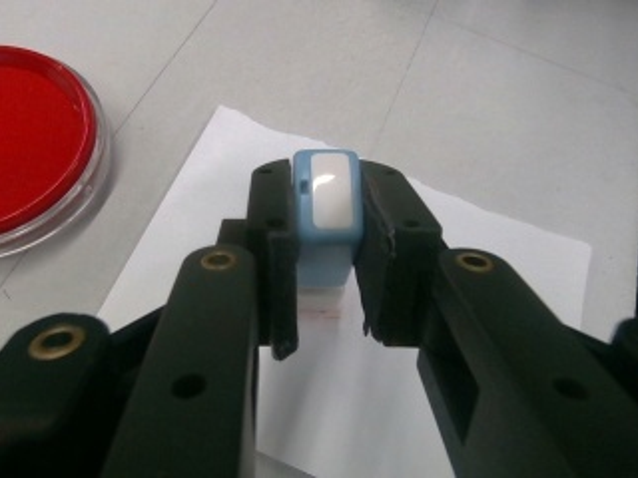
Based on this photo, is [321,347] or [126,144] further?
[126,144]

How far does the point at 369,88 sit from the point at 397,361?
0.114 metres

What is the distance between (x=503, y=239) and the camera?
0.162 m

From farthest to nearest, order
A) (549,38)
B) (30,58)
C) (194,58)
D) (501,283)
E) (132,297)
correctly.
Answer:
(549,38) → (194,58) → (30,58) → (132,297) → (501,283)

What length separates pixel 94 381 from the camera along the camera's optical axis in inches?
2.18

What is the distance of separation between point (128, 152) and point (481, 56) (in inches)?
6.33

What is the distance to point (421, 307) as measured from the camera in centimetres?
8.9

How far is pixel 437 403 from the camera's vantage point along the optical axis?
80mm

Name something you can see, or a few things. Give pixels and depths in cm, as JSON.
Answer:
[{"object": "white paper sheet", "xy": [521, 251], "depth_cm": 16.1}, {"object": "small blue-and-white stamp", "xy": [325, 214], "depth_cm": 10.1}]

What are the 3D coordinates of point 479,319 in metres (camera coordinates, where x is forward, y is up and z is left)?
(0.066, -0.012, -0.024)

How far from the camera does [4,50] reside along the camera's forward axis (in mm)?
147

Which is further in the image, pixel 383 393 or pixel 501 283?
pixel 383 393

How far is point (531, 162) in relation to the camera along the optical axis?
18.2 centimetres

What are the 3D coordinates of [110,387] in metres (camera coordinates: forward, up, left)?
(0.061, -0.022, 0.030)

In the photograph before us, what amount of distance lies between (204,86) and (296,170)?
9.1 centimetres

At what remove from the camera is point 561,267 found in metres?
0.163

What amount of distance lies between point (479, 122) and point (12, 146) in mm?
177

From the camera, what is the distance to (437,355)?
8.4cm
